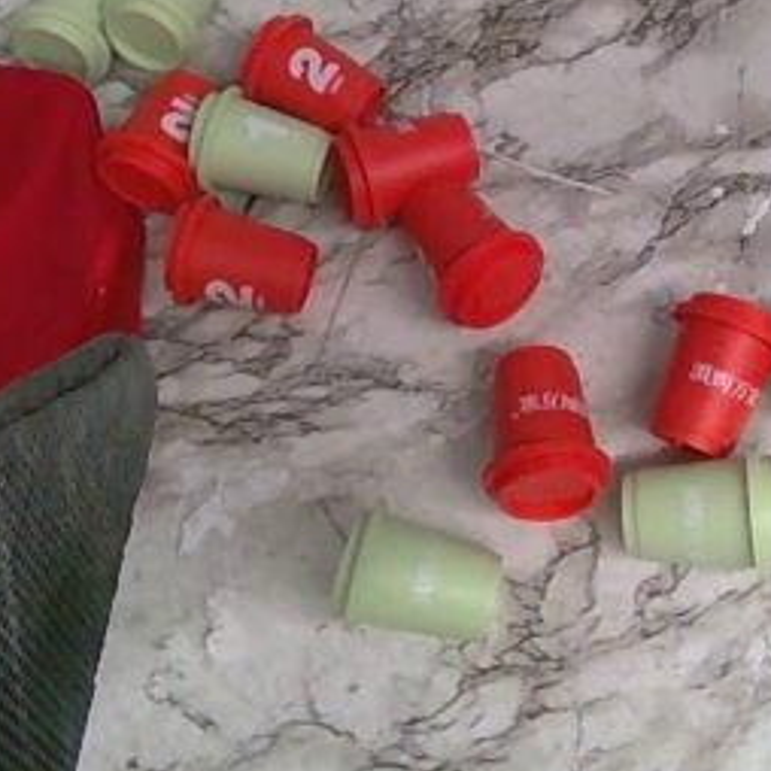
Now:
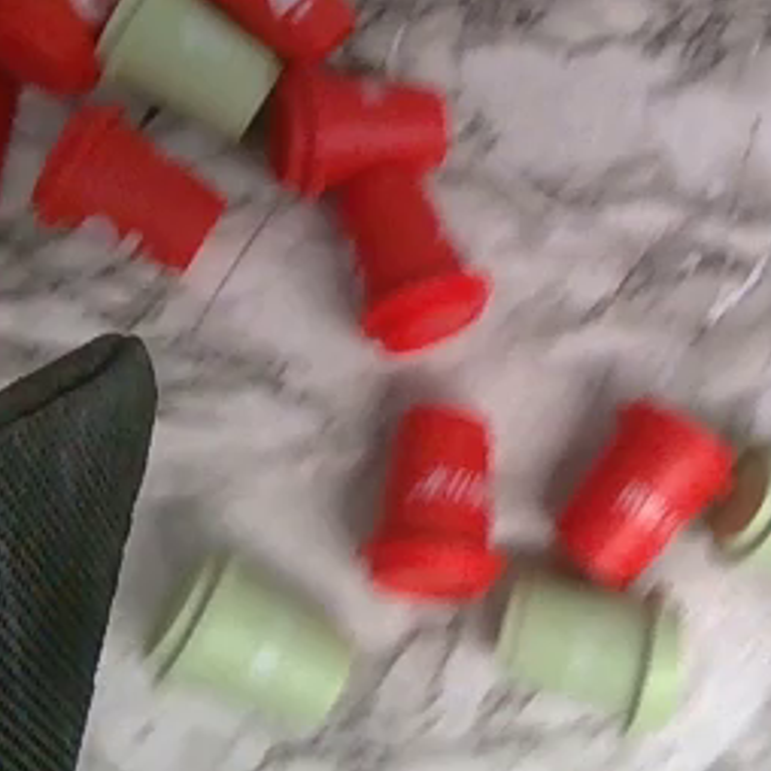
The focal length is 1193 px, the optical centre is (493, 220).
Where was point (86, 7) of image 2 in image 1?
[173, 132]
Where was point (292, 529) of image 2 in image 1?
[435, 494]
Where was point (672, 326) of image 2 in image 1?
[715, 247]
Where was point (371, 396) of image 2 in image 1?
[473, 371]
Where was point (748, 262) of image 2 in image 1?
[767, 179]
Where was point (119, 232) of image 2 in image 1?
[235, 290]
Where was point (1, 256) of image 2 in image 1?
[159, 344]
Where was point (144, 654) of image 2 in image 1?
[336, 621]
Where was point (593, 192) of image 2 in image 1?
[617, 163]
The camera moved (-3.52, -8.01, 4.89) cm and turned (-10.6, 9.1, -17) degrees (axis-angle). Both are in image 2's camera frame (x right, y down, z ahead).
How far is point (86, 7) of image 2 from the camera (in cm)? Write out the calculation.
In image 1: (173, 132)
Lens distortion: small
With the camera's turn undone = (173, 132) rotated by (10.6, -9.1, 17) degrees = (23, -235)
Shift in y = -235 - 7 = -242 px
Pixels from centre = -235 - 220 = -455 px
Depth = (focal length × move down - pixels from centre × move ahead) / shift = (1193 × (-8.01) - (-455) × 4.89) / (-242) = (-9555.93 - (-2224.95)) / (-242) = -7330.98 / (-242) = 30.3 cm
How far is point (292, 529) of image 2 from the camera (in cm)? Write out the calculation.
In image 1: (435, 494)
Lens distortion: small
With the camera's turn undone = (435, 494) rotated by (10.6, -9.1, 17) degrees = (202, 218)
Shift in y = 218 - 529 = -311 px
Pixels from centre = 218 - 220 = -2 px
Depth = (focal length × move down - pixels from centre × move ahead) / shift = (1193 × (-8.01) - (-2) × 4.89) / (-311) = (-9555.93 - (-9.78)) / (-311) = -9546.15 / (-311) = 30.7 cm
